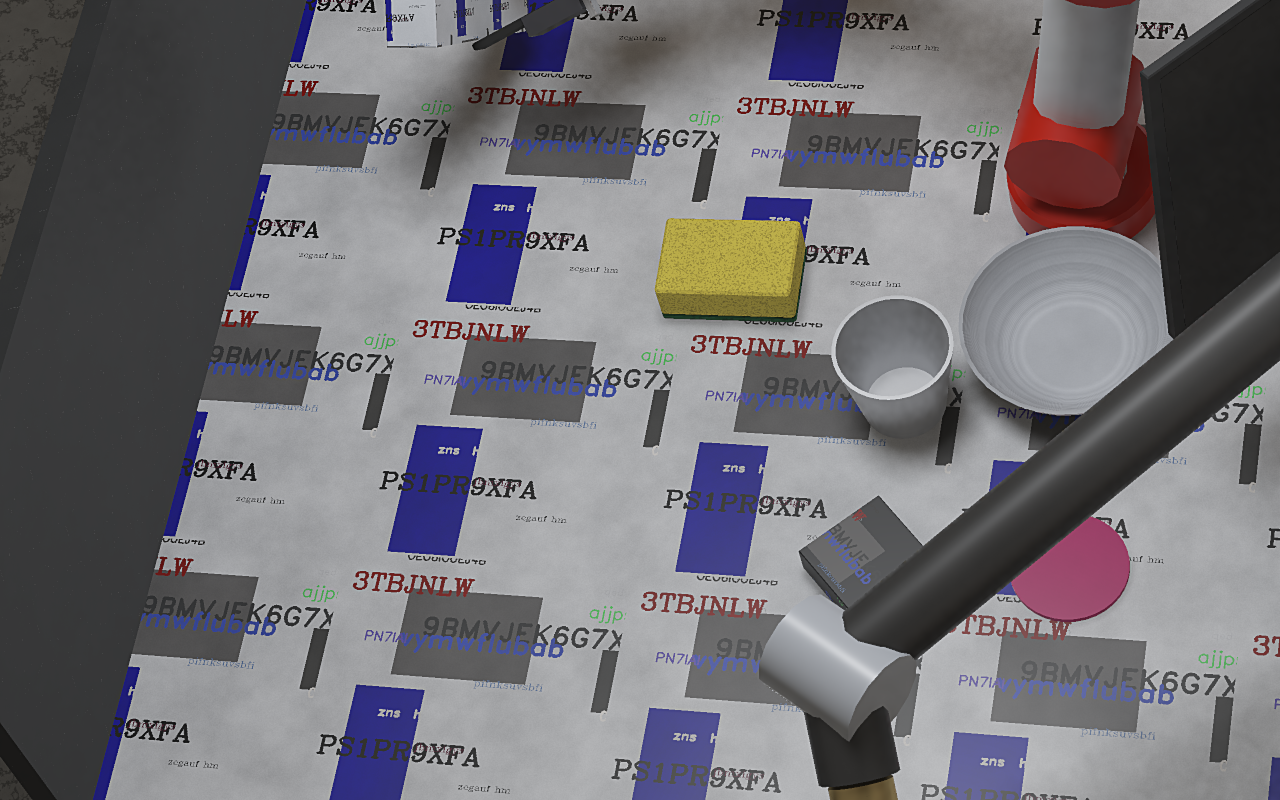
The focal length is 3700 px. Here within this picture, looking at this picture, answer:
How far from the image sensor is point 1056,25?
2.586 meters

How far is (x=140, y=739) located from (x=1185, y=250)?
0.841 meters

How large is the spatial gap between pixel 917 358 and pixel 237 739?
57.3 centimetres

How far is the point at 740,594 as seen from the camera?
2.682 m

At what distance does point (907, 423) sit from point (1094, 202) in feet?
0.713

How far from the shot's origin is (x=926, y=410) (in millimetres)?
2688

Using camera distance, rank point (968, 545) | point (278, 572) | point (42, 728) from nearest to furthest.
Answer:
point (968, 545) < point (42, 728) < point (278, 572)

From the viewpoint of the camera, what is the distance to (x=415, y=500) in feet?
9.099

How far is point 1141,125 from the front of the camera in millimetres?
2831

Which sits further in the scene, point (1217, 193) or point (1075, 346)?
point (1075, 346)

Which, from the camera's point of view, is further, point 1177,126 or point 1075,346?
point 1075,346

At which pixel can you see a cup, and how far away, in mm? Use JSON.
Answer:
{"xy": [896, 363], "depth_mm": 2749}

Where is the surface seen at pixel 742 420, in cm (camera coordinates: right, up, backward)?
(7.6, -1.5, -275.8)

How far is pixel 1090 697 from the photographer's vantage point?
2.590m

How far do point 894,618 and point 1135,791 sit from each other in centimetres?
31.0

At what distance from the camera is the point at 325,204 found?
2.931 metres

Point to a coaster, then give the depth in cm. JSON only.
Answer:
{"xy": [1077, 575], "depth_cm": 263.7}

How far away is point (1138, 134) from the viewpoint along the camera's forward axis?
2785 millimetres

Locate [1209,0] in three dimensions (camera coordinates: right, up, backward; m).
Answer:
(0.443, 0.311, -2.880)
